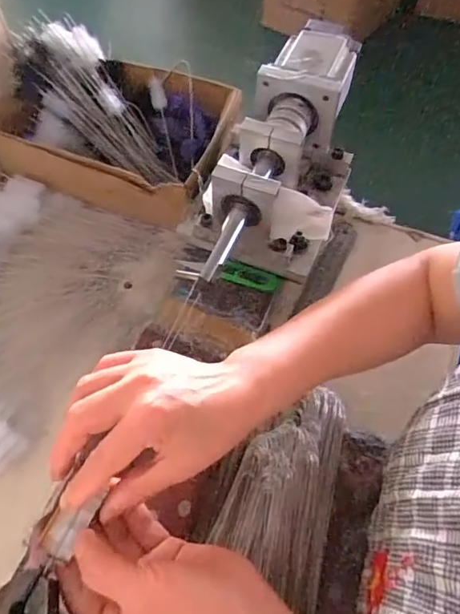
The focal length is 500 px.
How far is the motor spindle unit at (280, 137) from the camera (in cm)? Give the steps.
Edges: (330, 23), (248, 265)
Actual size ≈ 26.1 cm
Apparent size = √((330 − 248)² + (265 − 23)²) = 256 px
Depth = focal length × actual size ÷ apparent size = 500 × 26.1 ÷ 256 = 51.0 cm
